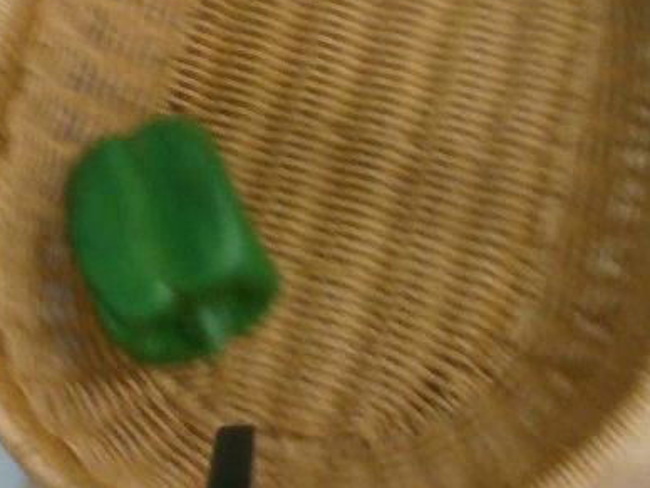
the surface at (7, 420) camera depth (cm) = 33.6
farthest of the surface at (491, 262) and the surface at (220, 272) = surface at (491, 262)
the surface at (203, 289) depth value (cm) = 34.5
